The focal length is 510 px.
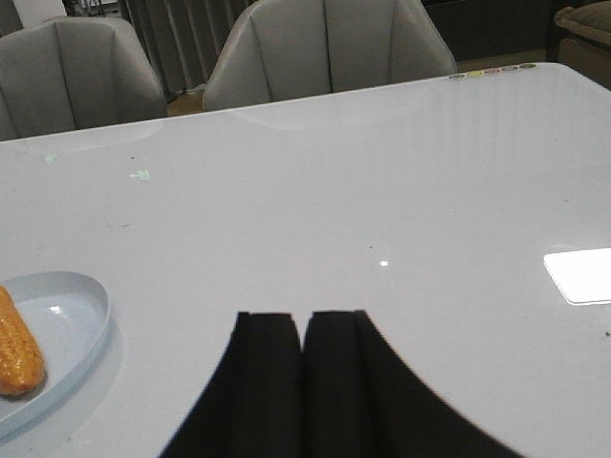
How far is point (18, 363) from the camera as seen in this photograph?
13.63 inches

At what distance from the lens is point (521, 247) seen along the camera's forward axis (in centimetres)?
42.3

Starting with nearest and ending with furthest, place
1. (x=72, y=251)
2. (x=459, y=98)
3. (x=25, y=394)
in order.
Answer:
(x=25, y=394) → (x=72, y=251) → (x=459, y=98)

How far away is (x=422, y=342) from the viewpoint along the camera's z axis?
1.145ft

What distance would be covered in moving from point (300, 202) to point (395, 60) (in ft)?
1.726

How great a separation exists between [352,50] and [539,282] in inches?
28.70

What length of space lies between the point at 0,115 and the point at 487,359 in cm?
118.8

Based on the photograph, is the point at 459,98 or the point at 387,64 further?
the point at 387,64

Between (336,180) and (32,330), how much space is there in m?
0.337

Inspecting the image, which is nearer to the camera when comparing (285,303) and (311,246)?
(285,303)

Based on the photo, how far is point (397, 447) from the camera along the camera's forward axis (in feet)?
0.237

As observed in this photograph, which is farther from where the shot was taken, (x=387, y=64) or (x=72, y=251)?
(x=387, y=64)

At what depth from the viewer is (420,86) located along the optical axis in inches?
33.15

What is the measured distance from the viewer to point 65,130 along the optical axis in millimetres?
1198

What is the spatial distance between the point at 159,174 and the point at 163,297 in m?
0.286

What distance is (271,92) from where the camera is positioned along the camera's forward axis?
1.023 meters

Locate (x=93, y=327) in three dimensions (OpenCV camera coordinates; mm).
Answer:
(-172, 79, 414)

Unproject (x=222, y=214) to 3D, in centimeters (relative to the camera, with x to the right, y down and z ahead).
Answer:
(-9.0, -1.6, 55.2)

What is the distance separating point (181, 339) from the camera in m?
0.386

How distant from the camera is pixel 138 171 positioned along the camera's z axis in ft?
2.291

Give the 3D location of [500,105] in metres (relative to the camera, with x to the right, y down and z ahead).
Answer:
(0.269, -0.170, 0.708)

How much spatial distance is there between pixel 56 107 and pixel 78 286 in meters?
0.890

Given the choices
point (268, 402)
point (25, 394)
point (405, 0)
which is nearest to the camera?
point (268, 402)
